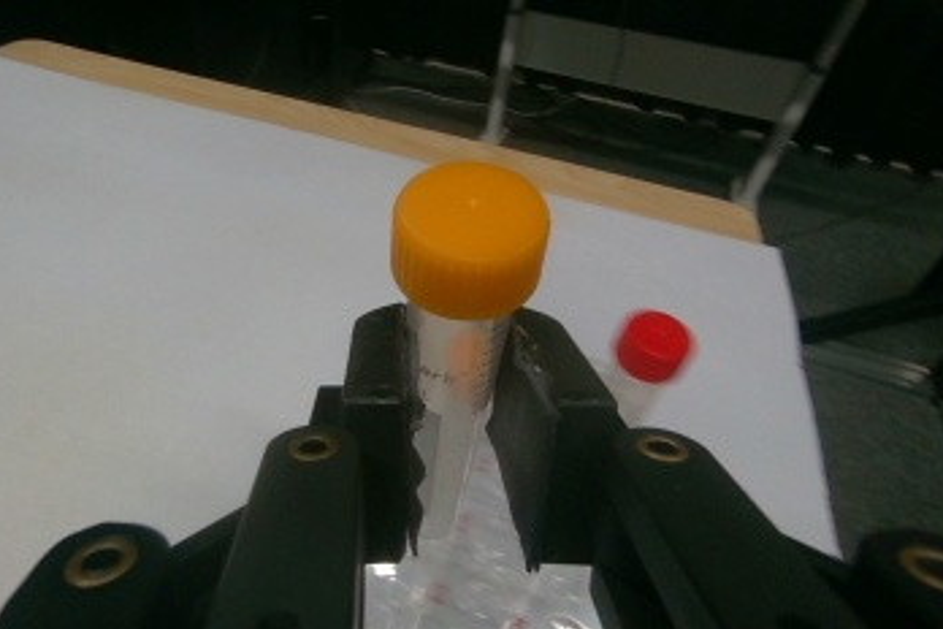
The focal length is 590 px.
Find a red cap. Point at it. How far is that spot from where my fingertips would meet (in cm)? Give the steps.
Where the fingertips would meet: at (441, 359), depth ≈ 11.2 cm
Red cap: at (651, 345), depth ≈ 16.8 cm
Ahead = object depth - fingertip depth = 16.8 - 11.2 = 5.6 cm
Right of the fingertips ≈ 6.5 cm
Down from the fingertips ≈ -0.1 cm
Distance = √(ahead² + right² + down²) = √(5.6² + 6.5² + (-0.1)²) = 8.6 cm
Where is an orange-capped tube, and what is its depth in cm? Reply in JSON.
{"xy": [470, 215], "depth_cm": 6.1}
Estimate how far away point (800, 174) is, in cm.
183.7
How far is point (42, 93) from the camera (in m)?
0.53
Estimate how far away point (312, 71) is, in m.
1.71
